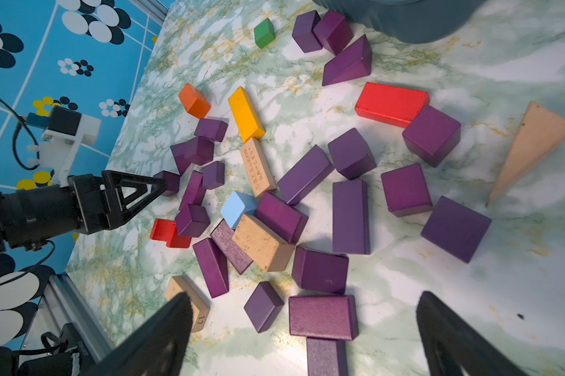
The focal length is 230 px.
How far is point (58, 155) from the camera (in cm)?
30.7
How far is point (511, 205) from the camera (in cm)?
16.2
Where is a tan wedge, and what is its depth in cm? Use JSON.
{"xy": [530, 144], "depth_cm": 14.3}
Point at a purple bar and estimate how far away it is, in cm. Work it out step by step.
Location: (323, 316)
Opposite edges: (289, 317), (357, 317)
Size in the image = 357 - 289 = 68 px
Actual size ~ 5.8 cm
Distance from the camera = focal length * actual size / size in the image = 230 * 5.8 / 68 = 19.6 cm
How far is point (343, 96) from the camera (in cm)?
26.0
